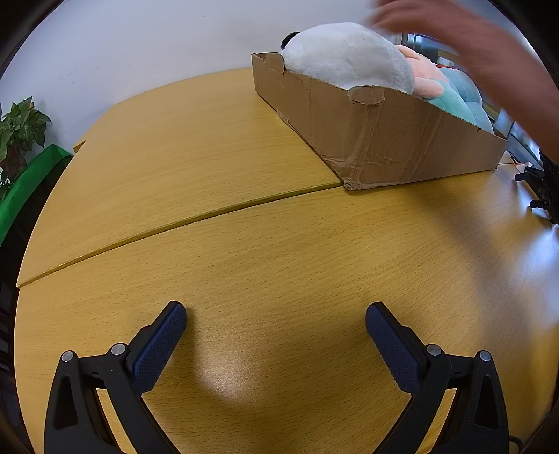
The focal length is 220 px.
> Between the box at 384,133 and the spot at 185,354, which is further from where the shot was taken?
It's the box at 384,133.
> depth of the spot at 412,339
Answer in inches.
Maybe 2.8 in.
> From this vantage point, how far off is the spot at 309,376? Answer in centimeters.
I'd estimate 9.9 cm.
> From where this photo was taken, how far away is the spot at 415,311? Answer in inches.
That's 4.6 in.
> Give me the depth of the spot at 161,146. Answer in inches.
About 9.2 in.
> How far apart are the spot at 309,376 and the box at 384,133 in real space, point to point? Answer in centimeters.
Close to 17.9 cm.
